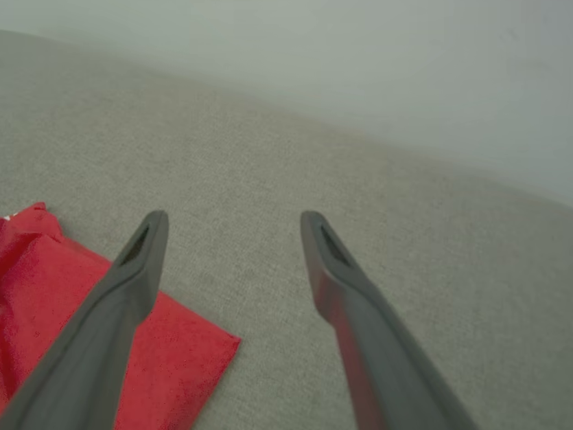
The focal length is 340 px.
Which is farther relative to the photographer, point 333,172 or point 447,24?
point 447,24

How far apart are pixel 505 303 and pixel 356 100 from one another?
39.0 cm

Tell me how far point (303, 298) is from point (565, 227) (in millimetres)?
301

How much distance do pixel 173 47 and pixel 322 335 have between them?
60.7cm

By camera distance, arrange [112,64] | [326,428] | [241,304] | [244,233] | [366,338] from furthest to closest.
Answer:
[112,64]
[244,233]
[241,304]
[326,428]
[366,338]

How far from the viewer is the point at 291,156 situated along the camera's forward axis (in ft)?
1.220

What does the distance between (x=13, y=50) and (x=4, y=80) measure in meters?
0.109

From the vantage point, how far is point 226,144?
36.7cm

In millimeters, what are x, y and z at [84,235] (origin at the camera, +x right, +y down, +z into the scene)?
(-172, 18, 264)

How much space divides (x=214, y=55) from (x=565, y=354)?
621 mm

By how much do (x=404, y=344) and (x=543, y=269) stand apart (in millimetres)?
336

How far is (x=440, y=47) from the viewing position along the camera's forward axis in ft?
1.615

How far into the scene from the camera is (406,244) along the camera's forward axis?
0.319m

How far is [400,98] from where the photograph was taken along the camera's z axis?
558 mm

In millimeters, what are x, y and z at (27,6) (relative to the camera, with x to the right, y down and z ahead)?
(-604, -491, 665)

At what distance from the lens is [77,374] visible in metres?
0.057

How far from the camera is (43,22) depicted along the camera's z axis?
0.683m

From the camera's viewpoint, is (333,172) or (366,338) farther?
(333,172)

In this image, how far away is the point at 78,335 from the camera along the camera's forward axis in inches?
2.44

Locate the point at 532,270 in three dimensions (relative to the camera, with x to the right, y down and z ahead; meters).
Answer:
(0.216, 0.049, 0.330)

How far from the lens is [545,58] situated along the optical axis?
1.526ft

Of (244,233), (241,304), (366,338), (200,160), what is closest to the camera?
(366,338)

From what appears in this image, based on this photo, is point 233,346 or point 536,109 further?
point 536,109
